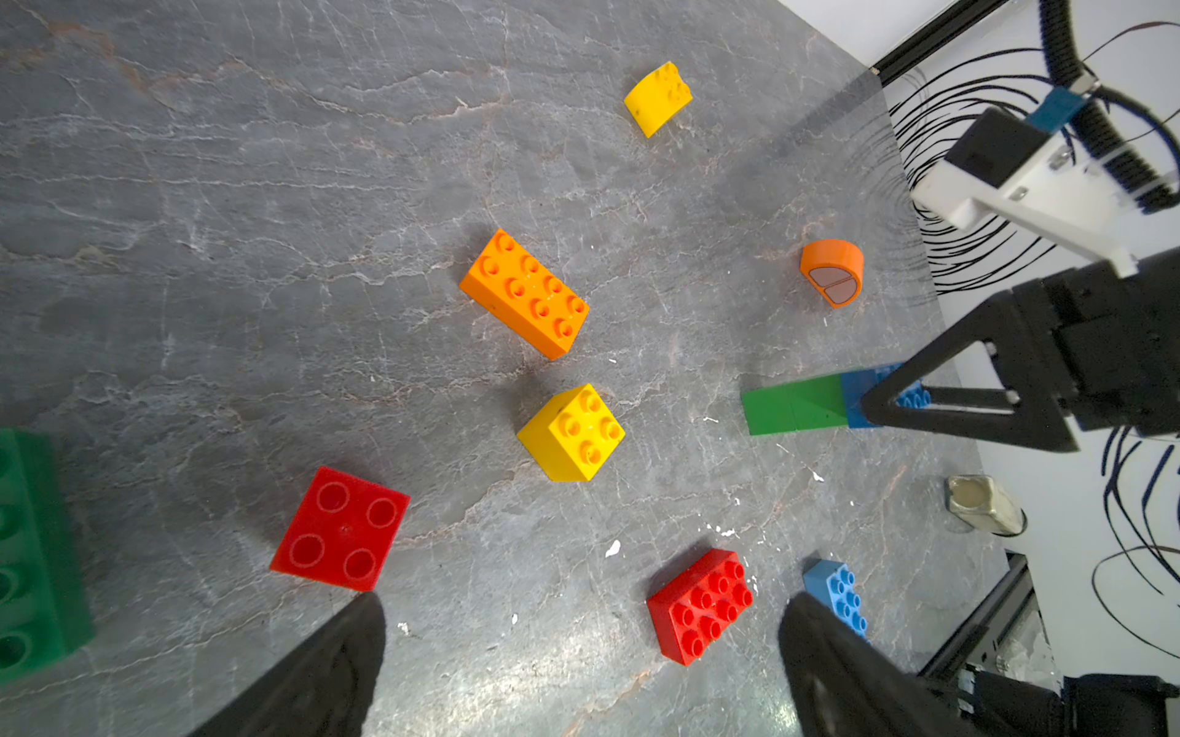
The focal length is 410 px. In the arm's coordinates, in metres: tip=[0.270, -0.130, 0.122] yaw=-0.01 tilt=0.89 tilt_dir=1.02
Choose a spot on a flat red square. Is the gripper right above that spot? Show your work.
Flat red square: pixel (342, 530)
Going straight down, the gripper lands at: (451, 549)
Offset right in the image ~ -0.047 m
Offset up in the image ~ 0.013 m
Image right, in the arm's axes = (cos(yaw), sin(yaw)) = (cos(-0.01), sin(-0.01)) = (1.000, -0.010)
Image up, in the arm's axes = (-sin(yaw), cos(yaw)) = (0.010, 1.000)
Move = offset right * image right + offset up * image up = -0.047 * (1.000, -0.010) + 0.013 * (0.010, 1.000) = (-0.047, 0.013) m
Goal = tip + move = (0.270, -0.130) + (-0.047, 0.013) = (0.223, -0.117) m
Distance to move = sqrt((-0.047)**2 + 0.013**2) = 0.049 m
Lined up (within 0.02 m)? 0.049 >= 0.02, so no
